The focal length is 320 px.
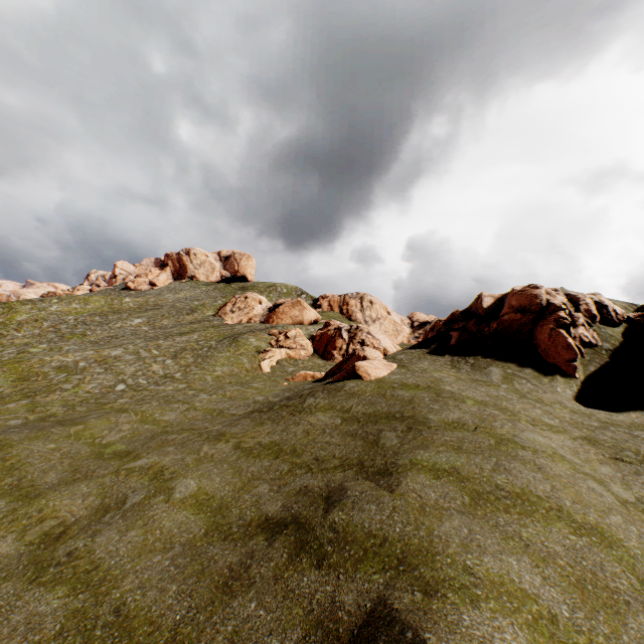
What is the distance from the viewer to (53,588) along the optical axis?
7.46 metres

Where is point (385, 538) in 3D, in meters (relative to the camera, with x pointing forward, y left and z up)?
(7.05, -1.40, -4.75)

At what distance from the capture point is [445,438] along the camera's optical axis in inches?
439

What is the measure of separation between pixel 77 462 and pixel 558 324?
25.5 meters

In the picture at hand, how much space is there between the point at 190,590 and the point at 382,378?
13.0m

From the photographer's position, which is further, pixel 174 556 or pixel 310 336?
pixel 310 336

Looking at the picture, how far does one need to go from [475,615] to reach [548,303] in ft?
65.4

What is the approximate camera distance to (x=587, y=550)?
6617 millimetres

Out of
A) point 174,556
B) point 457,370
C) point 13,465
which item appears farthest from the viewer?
point 457,370

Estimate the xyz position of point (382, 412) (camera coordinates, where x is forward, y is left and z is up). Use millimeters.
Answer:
(14250, -2694, -3986)

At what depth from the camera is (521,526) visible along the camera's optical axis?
7109 millimetres

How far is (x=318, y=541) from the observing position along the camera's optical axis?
24.1 feet

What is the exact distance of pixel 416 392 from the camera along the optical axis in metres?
15.6

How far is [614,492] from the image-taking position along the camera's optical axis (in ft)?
29.7

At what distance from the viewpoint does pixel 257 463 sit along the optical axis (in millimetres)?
12273

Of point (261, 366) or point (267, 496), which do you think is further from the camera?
point (261, 366)

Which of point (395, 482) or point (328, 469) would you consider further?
point (328, 469)

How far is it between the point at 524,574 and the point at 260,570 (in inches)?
206

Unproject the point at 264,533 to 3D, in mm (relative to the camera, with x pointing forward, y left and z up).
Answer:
(8281, 1488, -5448)

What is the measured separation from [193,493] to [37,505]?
509 cm

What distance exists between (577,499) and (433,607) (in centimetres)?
560

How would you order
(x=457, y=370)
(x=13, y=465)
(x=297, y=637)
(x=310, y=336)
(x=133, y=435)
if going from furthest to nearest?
(x=310, y=336), (x=457, y=370), (x=133, y=435), (x=13, y=465), (x=297, y=637)

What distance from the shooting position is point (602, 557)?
650 cm
